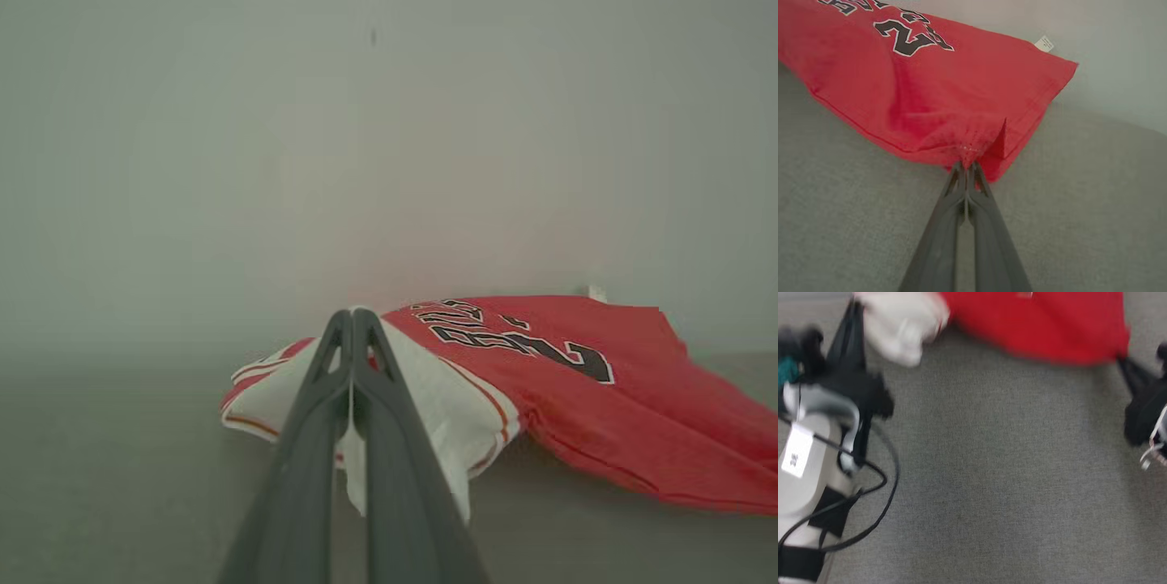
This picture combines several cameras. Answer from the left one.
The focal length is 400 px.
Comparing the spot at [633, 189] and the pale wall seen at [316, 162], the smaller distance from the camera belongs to the pale wall seen at [316, 162].
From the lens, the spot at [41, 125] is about 10.4 in away.
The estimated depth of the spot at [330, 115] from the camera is 12.3 in.
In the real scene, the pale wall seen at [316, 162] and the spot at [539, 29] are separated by 8.2 in, point to point.
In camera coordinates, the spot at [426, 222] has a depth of 15.2 in.
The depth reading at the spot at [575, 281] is 18.7 in.
